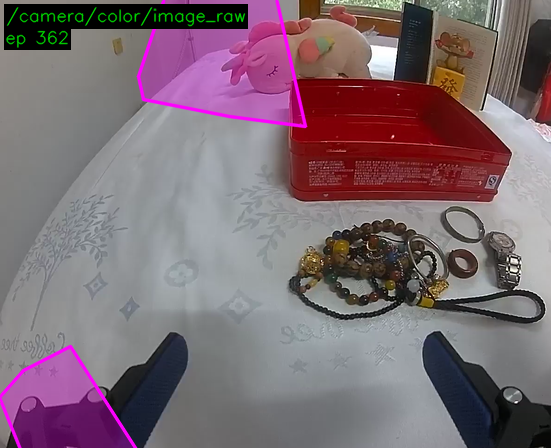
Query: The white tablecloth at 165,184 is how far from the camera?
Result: roughly 35.3 centimetres
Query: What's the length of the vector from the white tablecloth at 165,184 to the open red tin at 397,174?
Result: roughly 27.9 centimetres
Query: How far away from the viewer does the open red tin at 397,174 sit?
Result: roughly 26.1 centimetres
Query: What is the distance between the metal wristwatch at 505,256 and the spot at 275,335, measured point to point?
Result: roughly 21.9 centimetres
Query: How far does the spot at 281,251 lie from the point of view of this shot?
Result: roughly 24.7 centimetres
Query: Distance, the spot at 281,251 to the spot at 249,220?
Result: roughly 5.3 centimetres
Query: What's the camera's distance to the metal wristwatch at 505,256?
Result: roughly 20.0 centimetres
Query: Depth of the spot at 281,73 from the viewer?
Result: roughly 51.0 centimetres
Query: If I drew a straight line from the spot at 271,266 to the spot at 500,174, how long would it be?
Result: roughly 27.1 centimetres
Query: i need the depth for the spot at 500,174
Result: roughly 24.3 centimetres
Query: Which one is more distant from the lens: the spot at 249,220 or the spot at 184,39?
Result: the spot at 184,39
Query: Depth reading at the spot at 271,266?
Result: roughly 23.7 centimetres
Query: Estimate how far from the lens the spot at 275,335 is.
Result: roughly 19.1 centimetres
